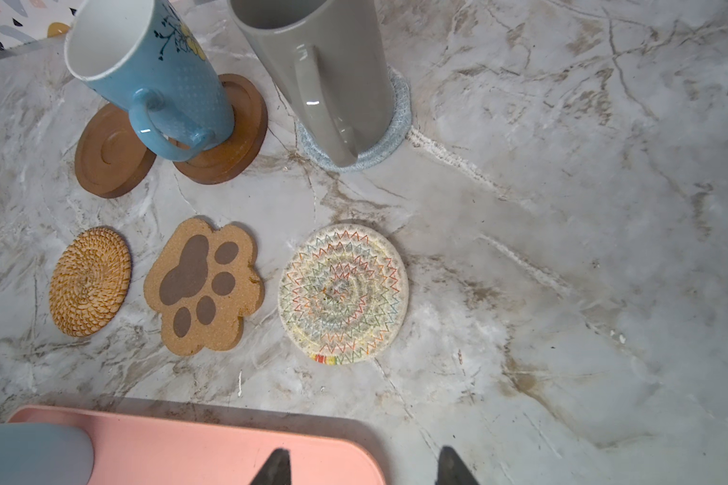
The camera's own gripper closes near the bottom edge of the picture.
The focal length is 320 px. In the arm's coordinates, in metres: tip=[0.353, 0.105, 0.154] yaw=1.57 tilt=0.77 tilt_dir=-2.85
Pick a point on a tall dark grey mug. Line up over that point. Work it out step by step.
Tall dark grey mug: at (314, 40)
Where the gripper would land: (419, 415)
Offset right in the picture: about -0.033 m
Offset up in the picture: about 0.185 m
Picture right, in the arm's axes = (cos(yaw), sin(yaw)) = (cos(1.57), sin(1.57)) = (0.001, 1.000)
Picture up, in the arm's axes = (-sin(yaw), cos(yaw)) = (-1.000, 0.001)
Move = offset right * picture right + offset up * picture up = -0.033 * (0.001, 1.000) + 0.185 * (-1.000, 0.001) = (-0.185, -0.033) m
Target = tip + move = (0.353, 0.105) + (-0.185, -0.033) = (0.168, 0.072) m
Distance to move = sqrt((-0.185)^2 + (-0.033)^2) = 0.188 m
Lined up to begin with (within 0.02 m)? 0.188 >= 0.02, so no
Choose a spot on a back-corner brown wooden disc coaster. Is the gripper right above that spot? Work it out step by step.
Back-corner brown wooden disc coaster: at (114, 161)
Where the gripper would land: (419, 415)
Offset right in the picture: about -0.317 m
Offset up in the picture: about 0.235 m
Picture right, in the arm's axes = (cos(yaw), sin(yaw)) = (cos(1.57), sin(1.57)) = (0.001, 1.000)
Picture up, in the arm's axes = (-sin(yaw), cos(yaw)) = (-1.000, 0.001)
Move = offset right * picture right + offset up * picture up = -0.317 * (0.001, 1.000) + 0.235 * (-1.000, 0.001) = (-0.235, -0.317) m
Target = tip + move = (0.353, 0.105) + (-0.235, -0.317) = (0.118, -0.212) m
Distance to move = sqrt((-0.235)^2 + (-0.317)^2) = 0.395 m
Lined up (within 0.02 m)? 0.395 >= 0.02, so no
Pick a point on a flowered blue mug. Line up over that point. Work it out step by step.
Flowered blue mug: at (133, 50)
Where the gripper would land: (419, 415)
Offset right in the picture: about -0.161 m
Offset up in the picture: about 0.215 m
Picture right, in the arm's axes = (cos(yaw), sin(yaw)) = (cos(1.57), sin(1.57)) = (0.001, 1.000)
Picture up, in the arm's axes = (-sin(yaw), cos(yaw)) = (-1.000, 0.001)
Move = offset right * picture right + offset up * picture up = -0.161 * (0.001, 1.000) + 0.215 * (-1.000, 0.001) = (-0.215, -0.161) m
Target = tip + move = (0.353, 0.105) + (-0.215, -0.161) = (0.138, -0.056) m
Distance to move = sqrt((-0.215)^2 + (-0.161)^2) = 0.269 m
Lined up to begin with (within 0.02 m)? 0.269 >= 0.02, so no
